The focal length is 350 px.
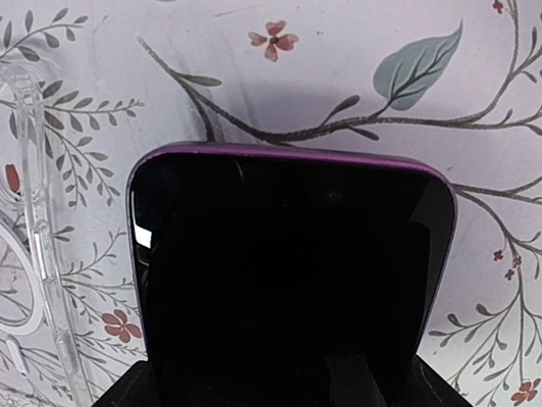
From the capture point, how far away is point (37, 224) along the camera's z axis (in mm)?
97

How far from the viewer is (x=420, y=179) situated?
6.8cm

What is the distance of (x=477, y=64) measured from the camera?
80 millimetres

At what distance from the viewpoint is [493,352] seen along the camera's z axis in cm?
10.9

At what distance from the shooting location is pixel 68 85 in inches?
3.33

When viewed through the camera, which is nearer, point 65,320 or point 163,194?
point 163,194

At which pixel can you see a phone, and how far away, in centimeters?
(291,265), 7.3 centimeters

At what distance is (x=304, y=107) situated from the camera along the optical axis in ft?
0.28

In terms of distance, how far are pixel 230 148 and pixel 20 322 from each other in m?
0.12

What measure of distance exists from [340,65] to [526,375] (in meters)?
0.15

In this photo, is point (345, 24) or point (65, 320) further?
point (65, 320)

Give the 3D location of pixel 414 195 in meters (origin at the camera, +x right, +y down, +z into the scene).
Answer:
(0.030, -0.002, 0.068)

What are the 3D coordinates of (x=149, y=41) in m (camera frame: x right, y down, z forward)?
(-0.032, -0.043, 0.081)

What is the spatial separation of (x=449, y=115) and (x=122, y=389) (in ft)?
0.37

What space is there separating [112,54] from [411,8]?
0.267ft

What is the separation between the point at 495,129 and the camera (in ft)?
0.28

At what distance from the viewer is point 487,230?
9.4cm

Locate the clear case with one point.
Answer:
[8,214]
